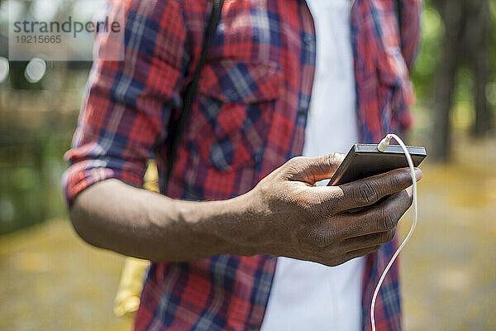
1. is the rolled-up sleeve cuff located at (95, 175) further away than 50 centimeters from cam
Yes
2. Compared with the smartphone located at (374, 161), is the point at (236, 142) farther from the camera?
Yes
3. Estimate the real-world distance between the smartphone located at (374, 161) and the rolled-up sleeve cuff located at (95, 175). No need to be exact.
Estimated: 33 centimeters.
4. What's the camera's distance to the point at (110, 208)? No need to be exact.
I'd say 97 centimeters.
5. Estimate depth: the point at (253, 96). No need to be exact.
Roughly 101 centimeters.
